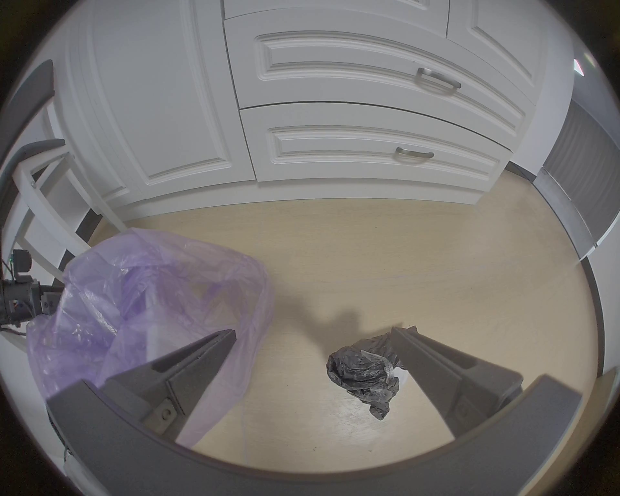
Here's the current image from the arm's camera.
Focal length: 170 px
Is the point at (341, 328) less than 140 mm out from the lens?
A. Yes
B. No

B

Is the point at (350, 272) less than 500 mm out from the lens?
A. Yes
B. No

A

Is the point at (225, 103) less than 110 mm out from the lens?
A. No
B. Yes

A

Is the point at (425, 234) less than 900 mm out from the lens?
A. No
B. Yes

B

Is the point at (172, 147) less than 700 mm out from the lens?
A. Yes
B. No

A

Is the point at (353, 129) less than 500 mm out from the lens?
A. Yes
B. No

A

